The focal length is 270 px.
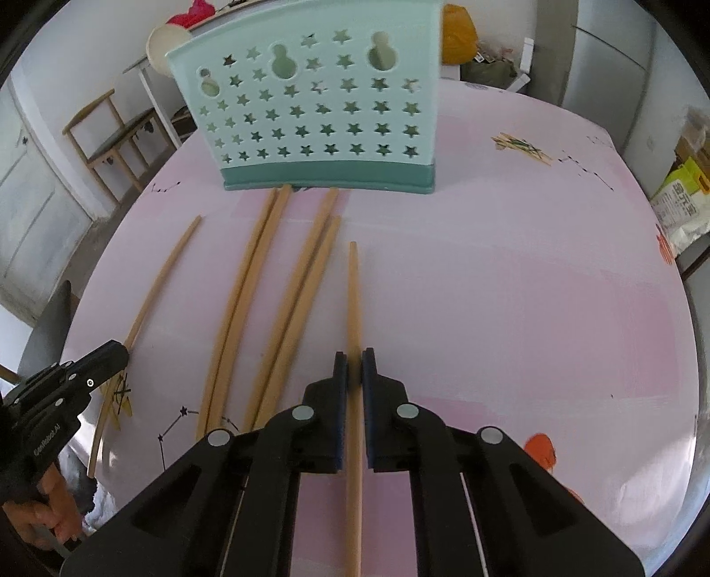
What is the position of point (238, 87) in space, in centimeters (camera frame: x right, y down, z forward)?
(-7.6, -13.6, 13.2)

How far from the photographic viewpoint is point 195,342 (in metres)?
0.150

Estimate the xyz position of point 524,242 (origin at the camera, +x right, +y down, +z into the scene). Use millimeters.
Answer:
(119, -35, 160)

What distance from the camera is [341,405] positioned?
86 mm

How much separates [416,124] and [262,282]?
139 millimetres

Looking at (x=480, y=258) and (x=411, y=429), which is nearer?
(x=411, y=429)

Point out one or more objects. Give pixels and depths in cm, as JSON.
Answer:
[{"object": "pink tablecloth", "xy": [510, 289], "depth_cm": 14.4}, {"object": "mint-green star-cut utensil holder", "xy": [310, 111], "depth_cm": 14.7}]

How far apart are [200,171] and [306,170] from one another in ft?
0.525

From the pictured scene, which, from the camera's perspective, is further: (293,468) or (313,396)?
(313,396)

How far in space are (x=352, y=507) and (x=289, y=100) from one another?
229 mm

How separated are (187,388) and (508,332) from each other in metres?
0.189

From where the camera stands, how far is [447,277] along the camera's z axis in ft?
0.503

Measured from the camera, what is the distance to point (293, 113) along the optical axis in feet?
0.492

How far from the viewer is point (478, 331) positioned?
0.135 meters

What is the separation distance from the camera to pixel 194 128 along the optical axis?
138.8cm

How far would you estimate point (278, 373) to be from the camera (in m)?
0.132

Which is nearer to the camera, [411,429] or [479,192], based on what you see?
[411,429]

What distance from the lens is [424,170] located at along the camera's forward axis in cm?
17.3
